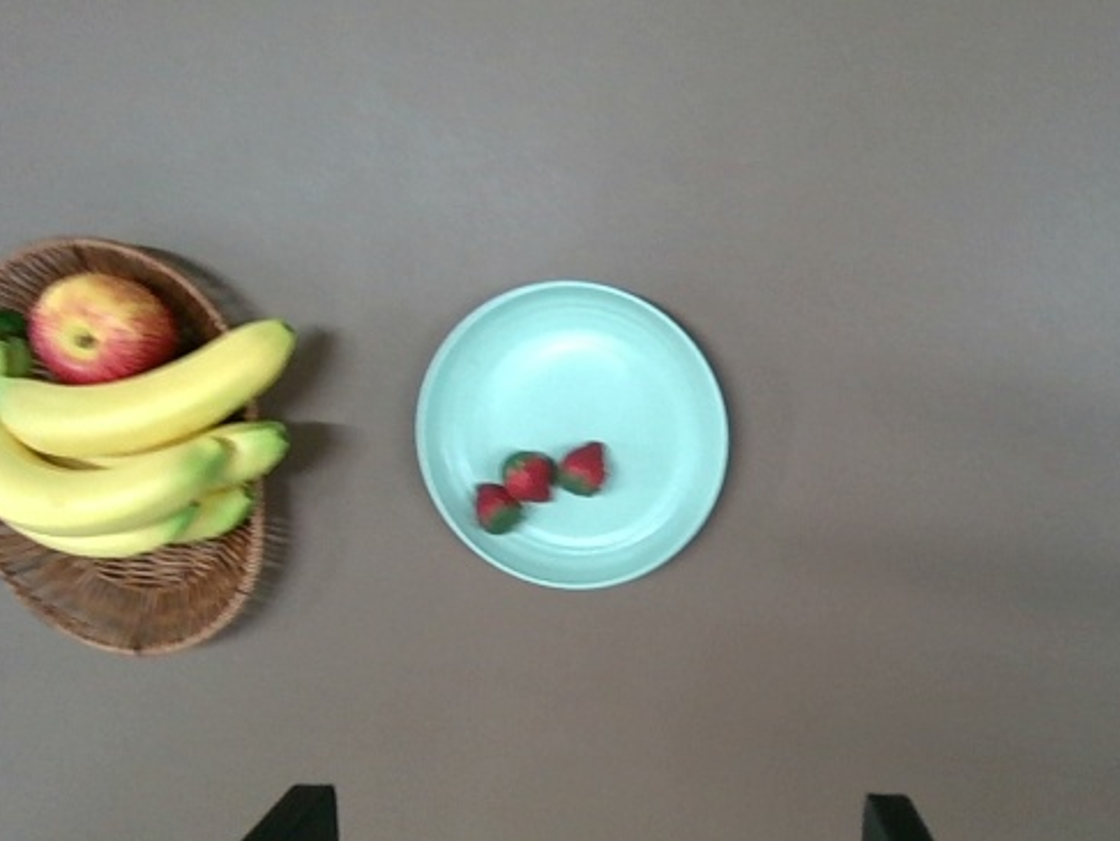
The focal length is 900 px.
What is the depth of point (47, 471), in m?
0.520
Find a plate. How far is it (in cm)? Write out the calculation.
Position in the image: (579, 372)
Opposite edges: (415, 435), (731, 435)
Size in pixels = 731 - 415 = 316 px
Physical size ≈ 20.4 cm
Depth = focal length · physical size / size in pixels = 900 · 20.4 / 316 = 58.1 cm
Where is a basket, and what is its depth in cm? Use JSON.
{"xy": [123, 604], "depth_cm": 63.2}
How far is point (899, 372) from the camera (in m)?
0.572
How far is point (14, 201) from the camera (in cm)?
58.2
